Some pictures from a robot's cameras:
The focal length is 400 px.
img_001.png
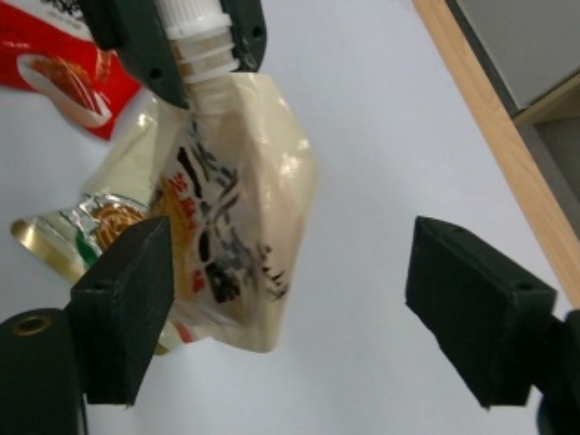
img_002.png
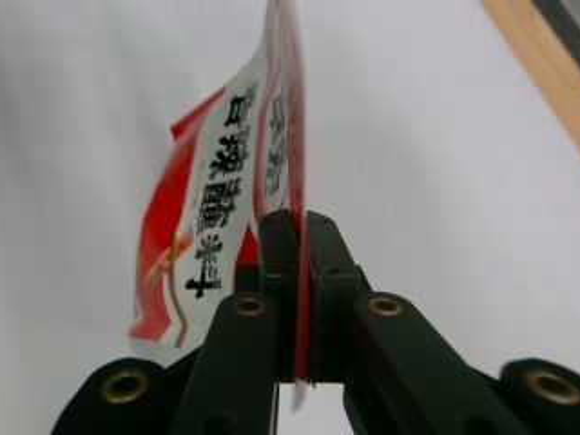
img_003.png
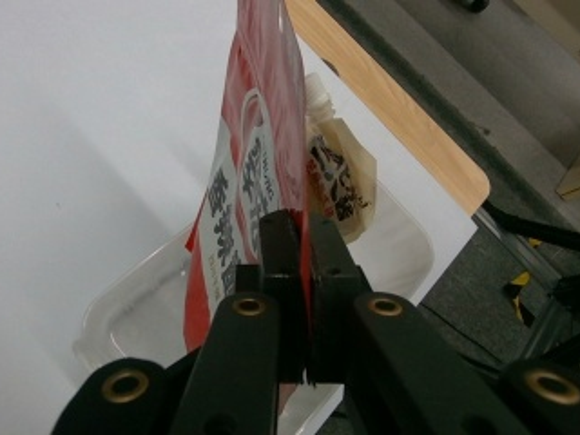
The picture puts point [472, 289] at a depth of 1.22 m.
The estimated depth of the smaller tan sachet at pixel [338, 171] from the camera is 0.27 m.
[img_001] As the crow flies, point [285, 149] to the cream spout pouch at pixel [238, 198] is 0.02 m.
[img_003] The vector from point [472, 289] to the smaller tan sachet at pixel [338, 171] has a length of 1.10 m.
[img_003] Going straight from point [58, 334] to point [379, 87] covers 0.45 m.
